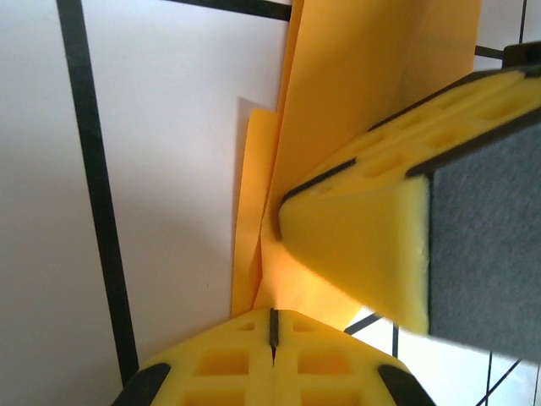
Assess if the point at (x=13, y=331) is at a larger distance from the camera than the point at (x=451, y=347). no
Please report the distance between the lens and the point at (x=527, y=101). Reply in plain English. Close to 6.4 cm.
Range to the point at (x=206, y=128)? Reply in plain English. Around 7.7 cm.
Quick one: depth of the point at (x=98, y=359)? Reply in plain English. Somewhere near 7.1 cm.
